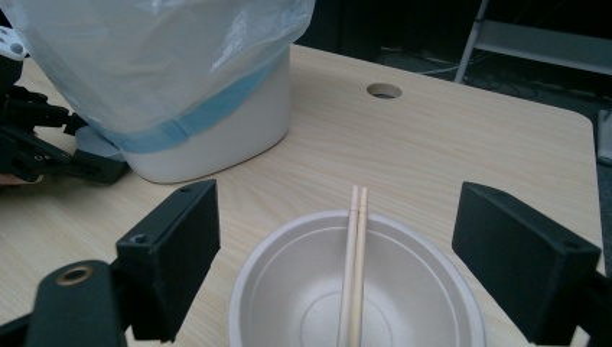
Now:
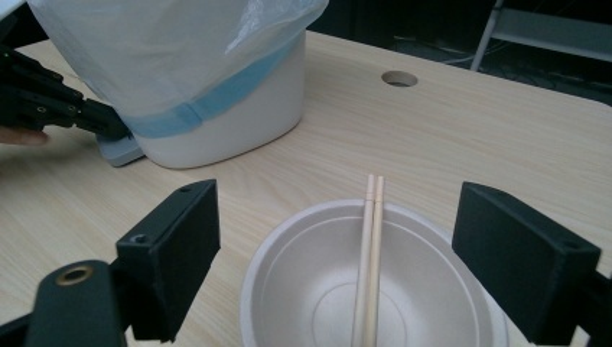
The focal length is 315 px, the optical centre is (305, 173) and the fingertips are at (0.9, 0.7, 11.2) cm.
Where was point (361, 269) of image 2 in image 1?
[345, 277]
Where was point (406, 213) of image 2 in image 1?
[389, 222]
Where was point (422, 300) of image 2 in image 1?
[406, 306]
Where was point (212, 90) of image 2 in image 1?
[198, 107]
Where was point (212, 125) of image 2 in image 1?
[199, 140]
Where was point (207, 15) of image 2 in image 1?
[191, 36]
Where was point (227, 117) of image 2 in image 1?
[213, 132]
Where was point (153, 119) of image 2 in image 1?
[140, 135]
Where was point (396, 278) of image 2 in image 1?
[381, 285]
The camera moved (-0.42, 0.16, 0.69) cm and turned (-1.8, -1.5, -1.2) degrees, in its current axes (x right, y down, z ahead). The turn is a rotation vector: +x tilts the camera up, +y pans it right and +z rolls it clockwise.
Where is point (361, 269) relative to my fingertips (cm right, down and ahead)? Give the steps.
Match in image 1: (345, 277)
Lens distortion: small
With the camera's turn undone = (345, 277) rotated by (1.8, 1.5, 1.2) degrees = (351, 267)
Disparity in x = 351 - 361 = -10 px
Pixels from centre = 351 - 305 = 46 px
Depth = (focal length * move right - pixels from centre * move ahead) / disparity = (315 * (-0.42) - 46 * 0.69) / (-10) = (-132.3 - 31.74) / (-10) = -164.04 / (-10) = 16.4 cm
Right of the camera = (x - centre x) * depth / focal length = (361 - 305) * 16.4 / 315 = 2.9 cm
Down from the camera = (y - centre y) * depth / focal length = (269 - 173) * 16.4 / 315 = 5.0 cm
Offset = (right, down, depth) - fingertips = (2.9, 5.0, 16.4) - (0.9, 0.7, 11.2) = (2.0, 4.3, 5.2) cm
If I closed now, would that point be between the fingertips? no
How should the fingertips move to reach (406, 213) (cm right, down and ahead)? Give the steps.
Match in image 1: (389, 222)
Lens distortion: small
With the camera's turn undone = (389, 222) rotated by (1.8, 1.5, 1.2) degrees = (397, 214)
Disparity in x = 397 - 406 = -9 px, too small to triangulate
Depth by eye ~ 19.9 cm
Right of the camera = (x - centre x) * depth / focal length = (406 - 305) * 19.9 / 315 = 6.4 cm
Down from the camera = (y - centre y) * depth / focal length = (213 - 173) * 19.9 / 315 = 2.5 cm
Offset = (right, down, depth) - fingertips = (6.4, 2.5, 19.9) - (0.9, 0.7, 11.2) = (5.5, 1.8, 8.7) cm
If I closed now, would that point be between the fingertips? no
